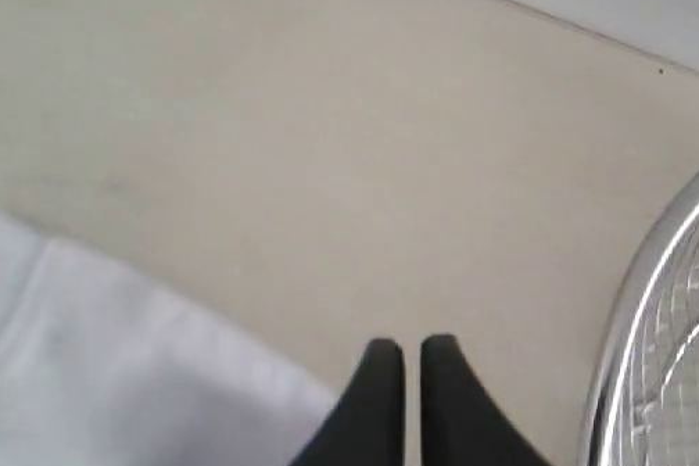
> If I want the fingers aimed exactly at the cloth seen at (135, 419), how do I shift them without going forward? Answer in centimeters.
Left by 8.2 centimetres and down by 5.4 centimetres.
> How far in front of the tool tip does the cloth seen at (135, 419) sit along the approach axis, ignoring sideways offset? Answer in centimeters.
6.4 centimetres.
